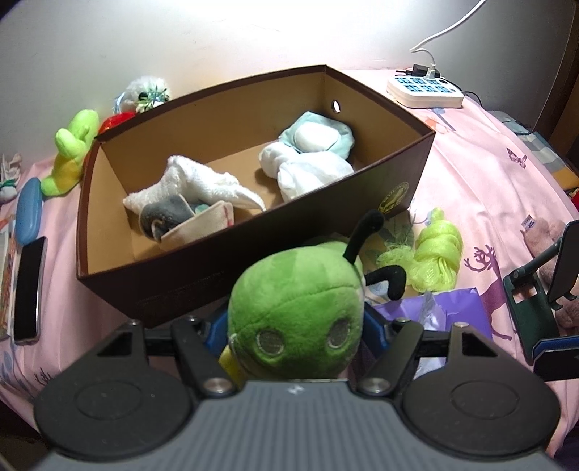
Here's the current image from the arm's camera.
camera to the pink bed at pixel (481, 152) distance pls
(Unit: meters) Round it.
The camera sees the pink bed at pixel (481, 152) at a depth of 0.38 m.
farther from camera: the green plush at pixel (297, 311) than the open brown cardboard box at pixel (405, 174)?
No.
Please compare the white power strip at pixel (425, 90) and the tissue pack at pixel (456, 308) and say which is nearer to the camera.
Of the white power strip at pixel (425, 90) and the tissue pack at pixel (456, 308), the one in front from the camera's view is the tissue pack.
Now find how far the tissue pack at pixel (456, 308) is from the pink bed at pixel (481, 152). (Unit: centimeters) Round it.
The actual distance between the pink bed at pixel (481, 152) and the tissue pack at pixel (456, 308) is close to 36 cm.
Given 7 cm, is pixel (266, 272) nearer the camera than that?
No.
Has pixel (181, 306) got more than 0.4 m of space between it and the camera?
No.
